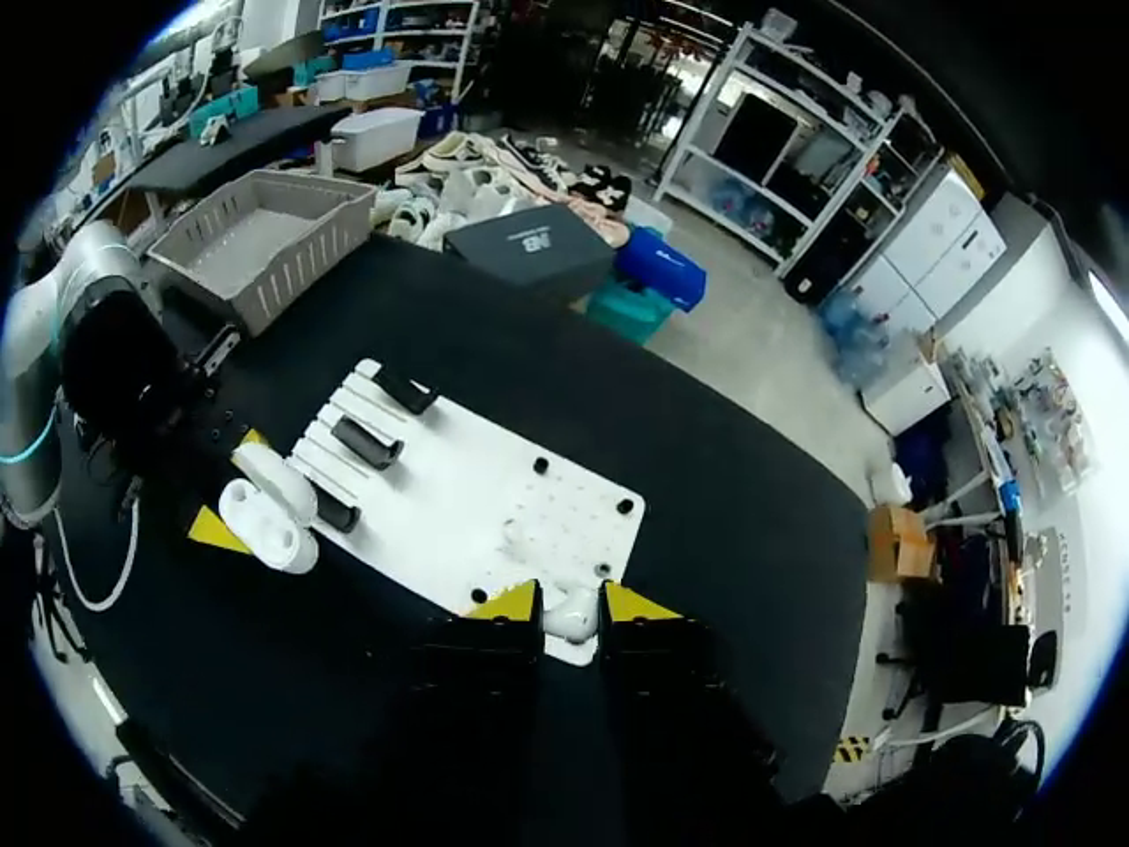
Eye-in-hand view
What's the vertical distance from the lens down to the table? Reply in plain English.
The camera is 29.8 centimetres above the table.
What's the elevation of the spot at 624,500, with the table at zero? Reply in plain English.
The spot at 624,500 is 1.7 centimetres above the table.
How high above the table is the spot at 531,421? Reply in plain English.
The spot at 531,421 is 0.0 centimetres above the table.
